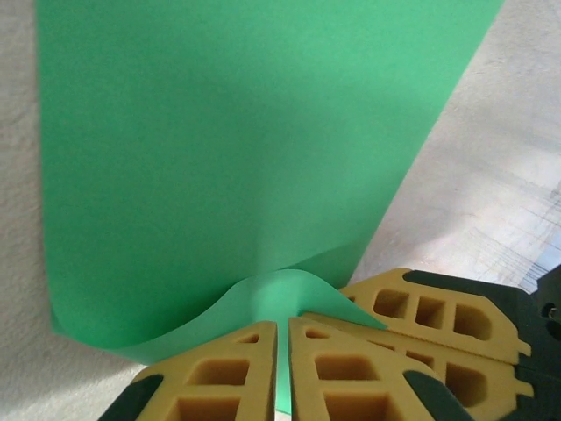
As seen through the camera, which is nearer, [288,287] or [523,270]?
[288,287]

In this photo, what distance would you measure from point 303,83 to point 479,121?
0.098 metres

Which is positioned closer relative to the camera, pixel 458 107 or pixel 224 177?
pixel 224 177

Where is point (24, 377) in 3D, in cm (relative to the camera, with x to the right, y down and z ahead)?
(-5.0, 3.4, 6.7)

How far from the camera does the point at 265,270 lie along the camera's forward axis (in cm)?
9.7

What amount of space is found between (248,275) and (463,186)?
0.398 ft

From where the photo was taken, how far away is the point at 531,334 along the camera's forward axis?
0.323 ft

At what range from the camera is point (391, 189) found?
4.66 inches

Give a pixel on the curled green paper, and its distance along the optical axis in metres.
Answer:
(219, 158), 0.069 metres

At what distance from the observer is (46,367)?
2.73 inches

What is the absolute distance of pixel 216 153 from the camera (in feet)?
0.222

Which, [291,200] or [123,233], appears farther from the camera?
[291,200]

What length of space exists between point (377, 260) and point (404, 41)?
0.089m

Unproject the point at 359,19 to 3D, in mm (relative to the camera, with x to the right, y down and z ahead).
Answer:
(18, -40, 72)

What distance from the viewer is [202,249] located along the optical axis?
79mm

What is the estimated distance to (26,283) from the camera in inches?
2.28

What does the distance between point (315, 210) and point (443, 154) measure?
0.216 feet

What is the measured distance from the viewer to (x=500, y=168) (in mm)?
182
